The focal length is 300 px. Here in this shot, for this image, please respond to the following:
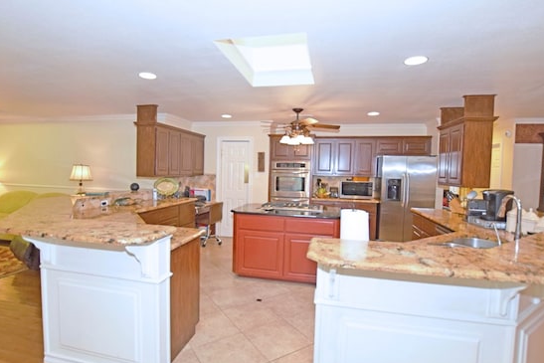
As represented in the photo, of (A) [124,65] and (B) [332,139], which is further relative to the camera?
(B) [332,139]

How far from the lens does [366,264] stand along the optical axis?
4.15ft

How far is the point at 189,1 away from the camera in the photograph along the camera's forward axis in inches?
61.5

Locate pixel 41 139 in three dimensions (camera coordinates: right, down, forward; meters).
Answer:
(-4.56, -0.82, 5.74)

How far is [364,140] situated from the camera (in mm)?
5766

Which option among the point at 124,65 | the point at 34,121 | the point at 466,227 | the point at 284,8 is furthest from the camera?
the point at 34,121

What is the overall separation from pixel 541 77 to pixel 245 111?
3414 mm

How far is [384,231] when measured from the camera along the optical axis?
5.59 meters

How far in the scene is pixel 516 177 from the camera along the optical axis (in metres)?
5.07

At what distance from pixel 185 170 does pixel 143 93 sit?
6.36 ft

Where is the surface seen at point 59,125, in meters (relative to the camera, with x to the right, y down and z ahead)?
(-4.09, -1.07, 5.60)

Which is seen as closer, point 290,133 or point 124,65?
point 124,65

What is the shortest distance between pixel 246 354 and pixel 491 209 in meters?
2.79

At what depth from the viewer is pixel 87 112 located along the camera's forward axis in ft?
16.3

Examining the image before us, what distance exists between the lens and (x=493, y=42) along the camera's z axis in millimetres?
2041

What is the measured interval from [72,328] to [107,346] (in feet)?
0.97

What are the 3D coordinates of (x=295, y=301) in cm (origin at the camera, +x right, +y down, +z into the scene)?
(25, 128, 321)

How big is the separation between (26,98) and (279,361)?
4.51 metres

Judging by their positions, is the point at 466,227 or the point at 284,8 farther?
the point at 466,227

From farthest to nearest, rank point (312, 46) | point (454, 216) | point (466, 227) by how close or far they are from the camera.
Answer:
point (454, 216)
point (466, 227)
point (312, 46)

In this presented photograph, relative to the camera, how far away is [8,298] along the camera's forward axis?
2.98 m

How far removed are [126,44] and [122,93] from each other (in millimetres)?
1673

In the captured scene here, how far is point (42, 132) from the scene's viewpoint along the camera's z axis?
571cm
